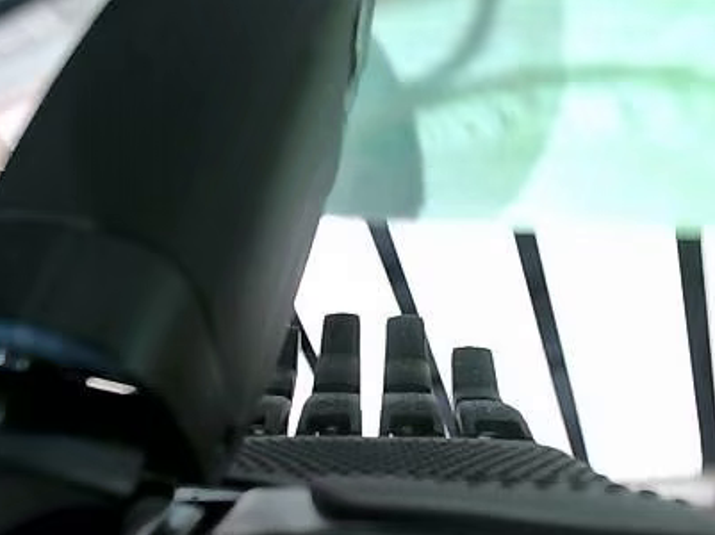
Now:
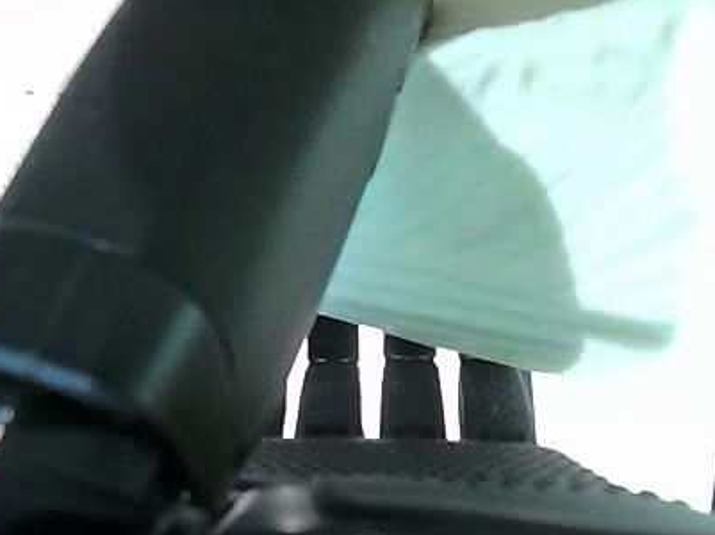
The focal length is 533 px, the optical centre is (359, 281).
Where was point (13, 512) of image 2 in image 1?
on the gripper
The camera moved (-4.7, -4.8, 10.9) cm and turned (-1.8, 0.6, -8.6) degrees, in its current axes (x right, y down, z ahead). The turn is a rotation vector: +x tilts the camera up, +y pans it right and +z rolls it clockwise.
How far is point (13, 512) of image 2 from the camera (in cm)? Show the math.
Match in image 1: it moves with the camera, so can't triangulate
Estimated depth ≈ 4.9 cm
